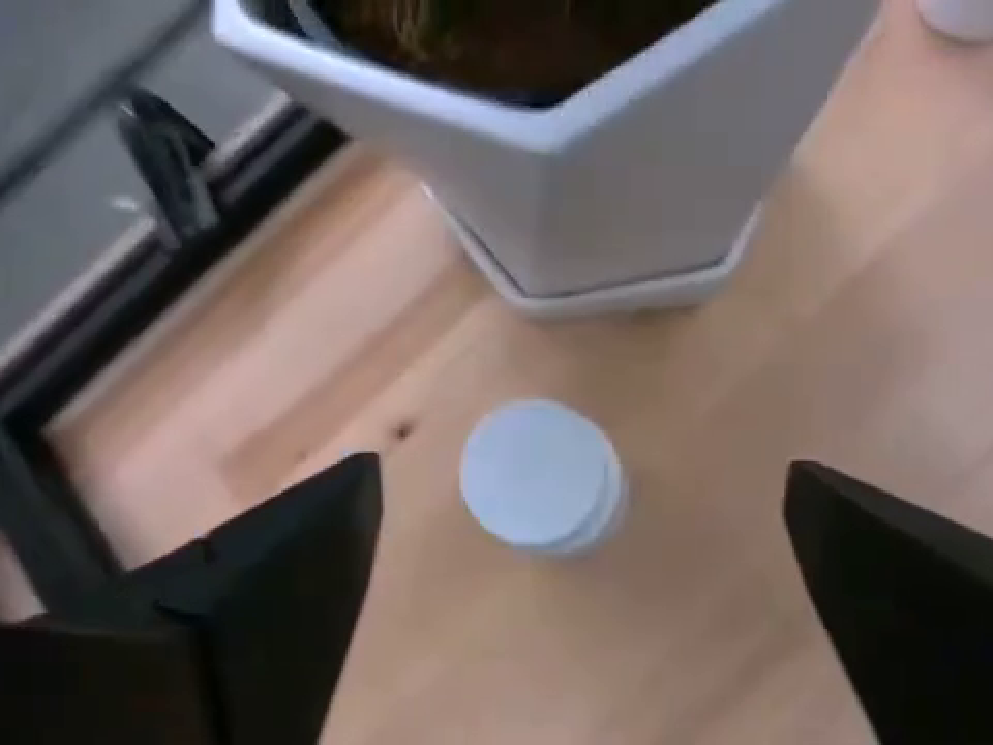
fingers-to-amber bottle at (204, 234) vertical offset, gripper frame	Not in view
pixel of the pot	(572, 145)
